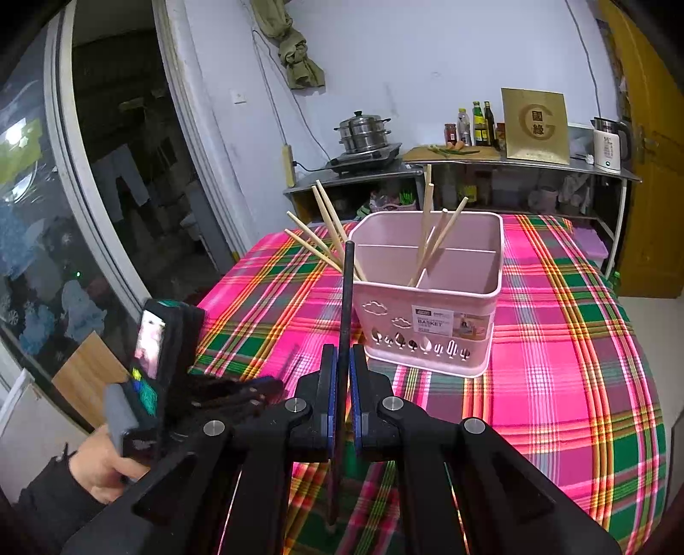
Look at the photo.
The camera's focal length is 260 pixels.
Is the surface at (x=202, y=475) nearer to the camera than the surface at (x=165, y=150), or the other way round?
That's the surface at (x=202, y=475).
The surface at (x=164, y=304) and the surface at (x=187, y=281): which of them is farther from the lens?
The surface at (x=187, y=281) is further.
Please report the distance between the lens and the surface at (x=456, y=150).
It's about 99.0 centimetres away.
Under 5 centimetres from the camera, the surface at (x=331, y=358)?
No.
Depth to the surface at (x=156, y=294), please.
Around 229.5 centimetres.
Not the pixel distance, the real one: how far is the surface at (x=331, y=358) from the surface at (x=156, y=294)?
I get 292.8 centimetres.
